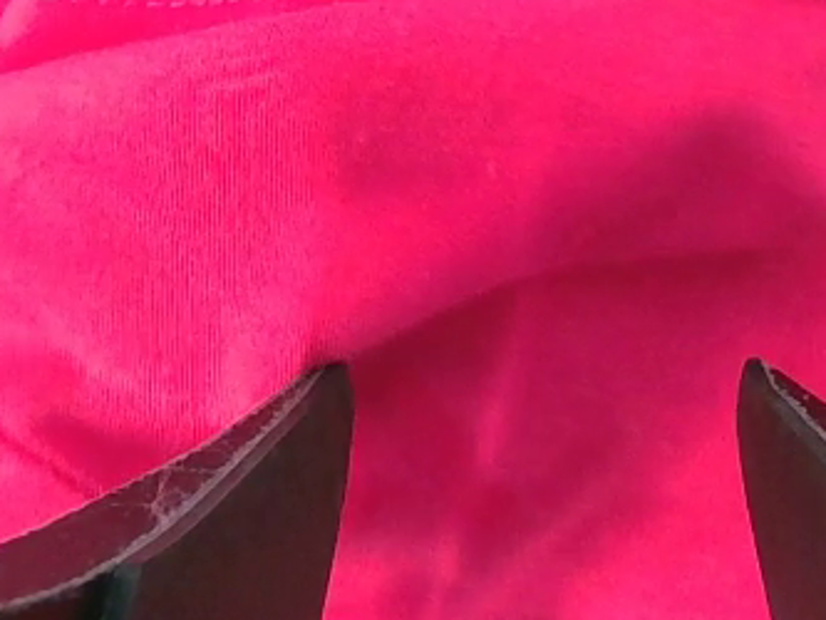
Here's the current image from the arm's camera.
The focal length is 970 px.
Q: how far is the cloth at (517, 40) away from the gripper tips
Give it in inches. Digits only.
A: 2.1
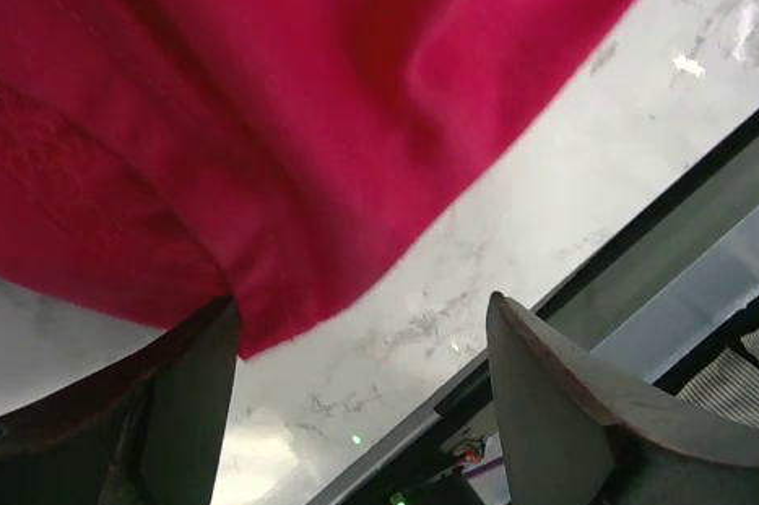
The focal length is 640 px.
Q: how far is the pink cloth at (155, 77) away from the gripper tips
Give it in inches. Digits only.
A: 3.0
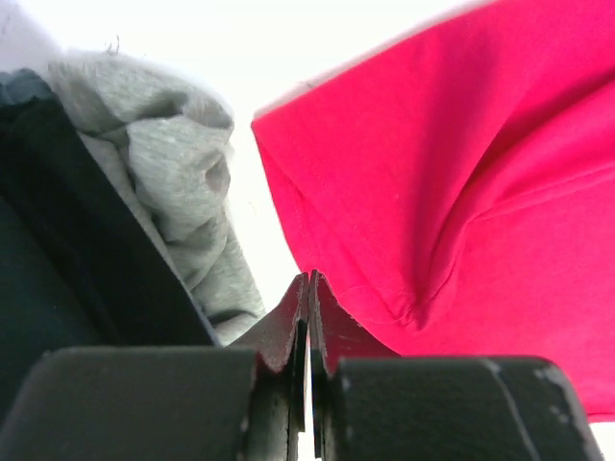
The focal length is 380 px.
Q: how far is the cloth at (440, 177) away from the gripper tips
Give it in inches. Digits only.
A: 3.6
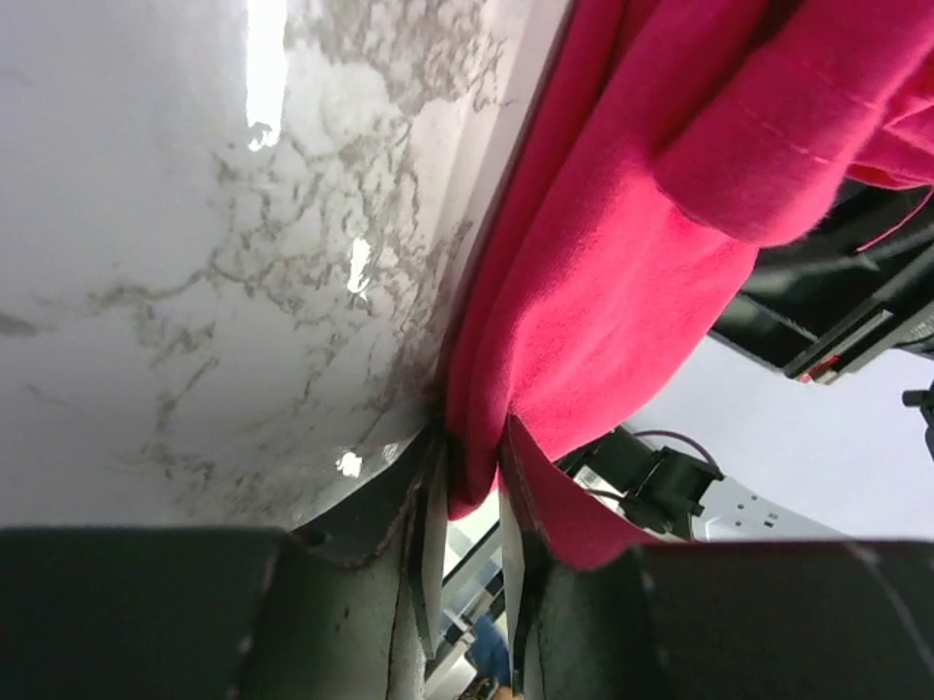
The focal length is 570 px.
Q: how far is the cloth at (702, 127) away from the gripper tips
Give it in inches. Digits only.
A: 3.5
